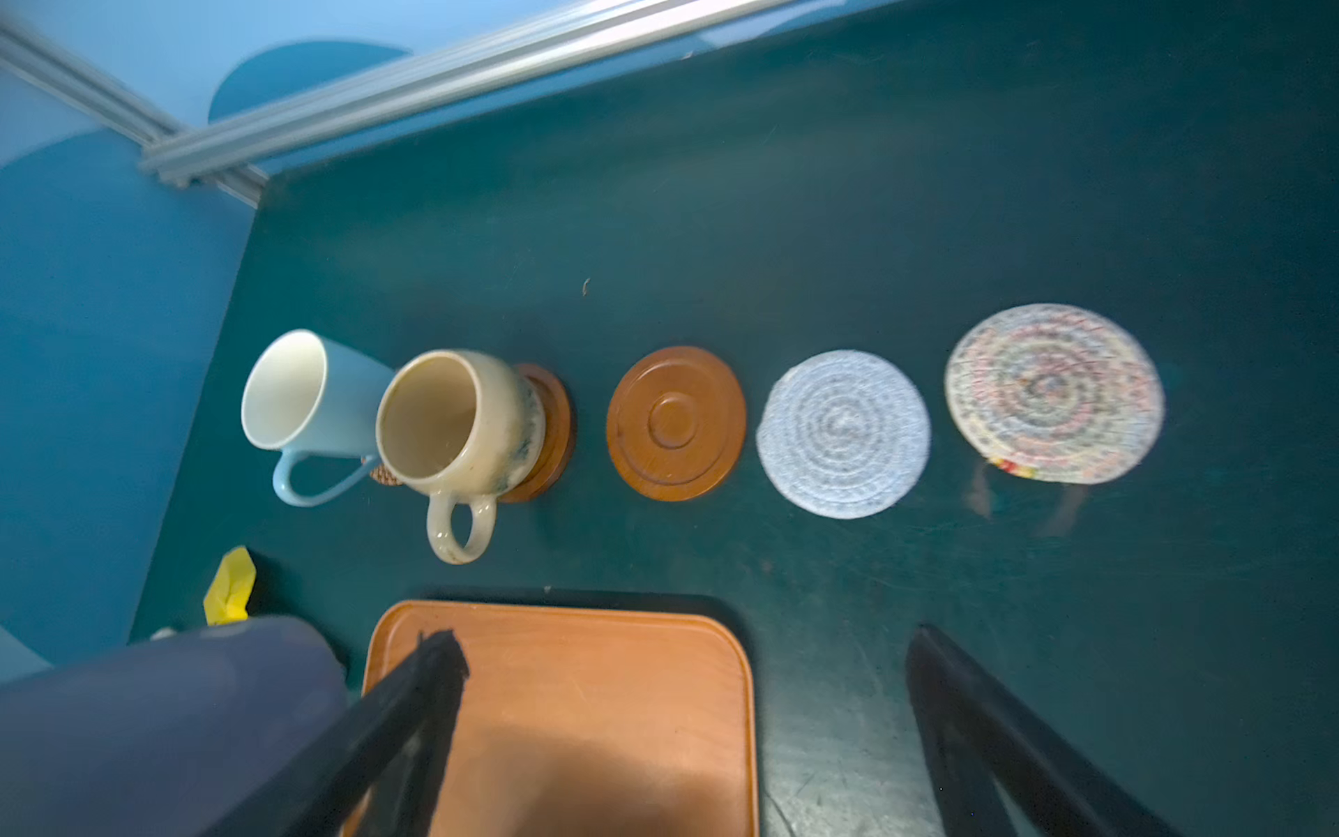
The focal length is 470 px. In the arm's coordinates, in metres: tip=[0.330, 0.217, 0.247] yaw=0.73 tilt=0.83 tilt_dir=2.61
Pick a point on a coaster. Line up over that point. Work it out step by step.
Coaster: at (844, 431)
Going straight down, the gripper lands at: (783, 581)
Offset right in the picture ≈ 0.047 m
Offset up in the picture ≈ 0.089 m
Picture right, in the arm's axes = (cos(yaw), sin(yaw)) = (cos(0.73), sin(0.73)) = (0.745, 0.667)
Picture up, in the arm's axes = (-sin(yaw), cos(yaw)) = (-0.667, 0.745)
Move = offset right · picture right + offset up · picture up = 0.047 · (0.745, 0.667) + 0.089 · (-0.667, 0.745) = (-0.024, 0.098) m
Goal = tip + move = (0.330, 0.217) + (-0.024, 0.098) = (0.306, 0.315) m
Distance to move = √((-0.024)² + 0.098²) = 0.101 m
Already lined up (within 0.02 m)? 0.101 ≥ 0.02, so no
